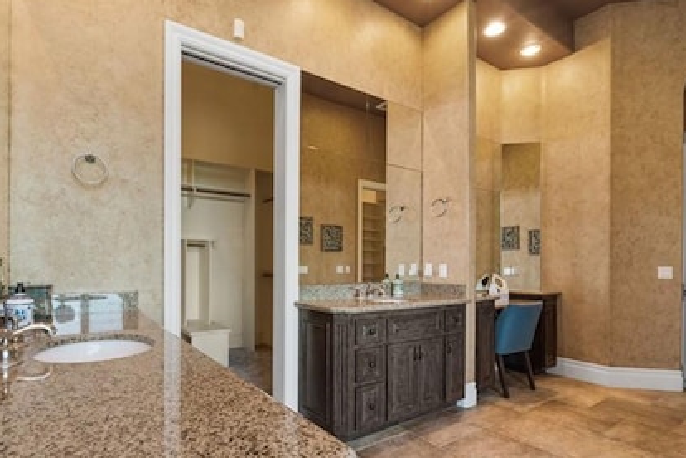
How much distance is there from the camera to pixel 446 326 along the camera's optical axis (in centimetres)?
303

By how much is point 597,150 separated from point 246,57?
3434 millimetres

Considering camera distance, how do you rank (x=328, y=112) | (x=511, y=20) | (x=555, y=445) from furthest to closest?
(x=511, y=20) → (x=328, y=112) → (x=555, y=445)

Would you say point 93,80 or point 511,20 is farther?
point 511,20

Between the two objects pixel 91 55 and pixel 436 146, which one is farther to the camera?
pixel 436 146

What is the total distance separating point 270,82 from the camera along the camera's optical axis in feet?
9.24

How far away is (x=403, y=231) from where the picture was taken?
11.7 feet

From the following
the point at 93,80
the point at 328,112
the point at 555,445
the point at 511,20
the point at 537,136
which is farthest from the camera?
the point at 537,136

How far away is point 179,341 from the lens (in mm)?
1296

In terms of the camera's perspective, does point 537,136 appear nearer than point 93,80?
No

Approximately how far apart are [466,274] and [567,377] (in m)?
1.87

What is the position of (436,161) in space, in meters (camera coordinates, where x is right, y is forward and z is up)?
(0.77, 3.55, 0.55)

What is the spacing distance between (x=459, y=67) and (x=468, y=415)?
271cm

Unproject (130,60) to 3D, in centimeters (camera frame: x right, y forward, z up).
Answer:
(-114, 211, 88)

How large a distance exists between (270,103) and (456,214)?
2.55 metres

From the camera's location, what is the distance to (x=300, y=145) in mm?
2906

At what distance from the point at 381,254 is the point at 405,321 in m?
0.82

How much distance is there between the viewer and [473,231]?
10.8 ft

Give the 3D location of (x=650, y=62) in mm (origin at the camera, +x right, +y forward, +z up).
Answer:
(2791, 4109, 1501)

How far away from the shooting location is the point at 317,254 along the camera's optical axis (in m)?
3.05

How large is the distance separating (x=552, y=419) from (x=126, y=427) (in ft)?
10.5

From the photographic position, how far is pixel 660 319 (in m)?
3.86

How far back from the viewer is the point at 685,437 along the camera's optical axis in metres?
2.72
